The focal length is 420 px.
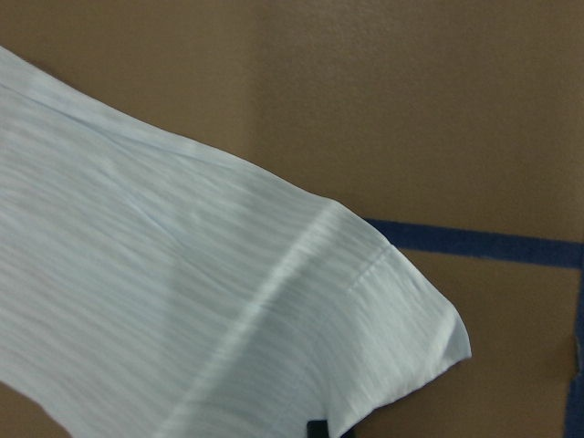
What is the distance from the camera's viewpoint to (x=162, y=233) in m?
0.171

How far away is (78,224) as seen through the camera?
0.172 meters

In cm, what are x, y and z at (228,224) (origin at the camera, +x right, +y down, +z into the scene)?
(-2.6, 0.3, 16.9)

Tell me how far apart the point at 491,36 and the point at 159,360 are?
7.27 inches

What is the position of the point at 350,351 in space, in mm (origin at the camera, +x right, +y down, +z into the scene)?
(22, 51, 160)

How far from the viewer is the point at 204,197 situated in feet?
0.558

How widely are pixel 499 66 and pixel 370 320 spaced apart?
11.2 centimetres

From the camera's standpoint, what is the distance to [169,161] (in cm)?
17.1

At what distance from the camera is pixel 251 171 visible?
0.170 metres

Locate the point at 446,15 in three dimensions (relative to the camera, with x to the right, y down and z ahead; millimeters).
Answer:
(61, -81, 167)

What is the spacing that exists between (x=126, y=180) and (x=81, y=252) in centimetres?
3.5

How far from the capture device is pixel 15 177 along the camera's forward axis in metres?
0.173

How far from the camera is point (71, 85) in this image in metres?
0.174

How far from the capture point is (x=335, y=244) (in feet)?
0.546

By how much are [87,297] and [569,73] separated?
0.212m

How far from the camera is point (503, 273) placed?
165 millimetres

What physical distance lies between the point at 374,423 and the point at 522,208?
0.334 feet

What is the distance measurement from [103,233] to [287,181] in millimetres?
78
